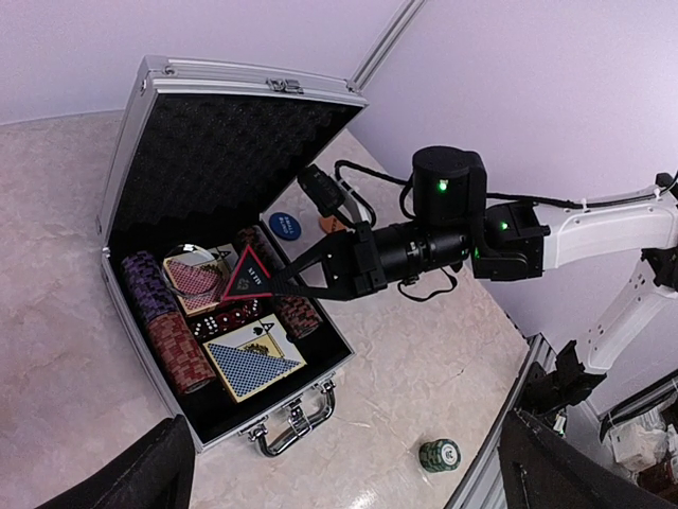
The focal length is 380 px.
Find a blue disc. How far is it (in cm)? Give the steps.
Location: (286, 227)
Edge pixels: (269, 221), (301, 231)
Apparent size = √((301 - 269)² + (231 - 221)²) = 34 px
True size ≈ 4.7 cm
Depth = focal length · true size / apparent size = 380 · 4.7 / 34 = 52.5 cm
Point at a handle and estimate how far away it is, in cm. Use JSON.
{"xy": [302, 424], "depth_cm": 34.1}
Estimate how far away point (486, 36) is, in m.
0.658
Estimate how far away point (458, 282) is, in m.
0.690
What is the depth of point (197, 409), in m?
0.286
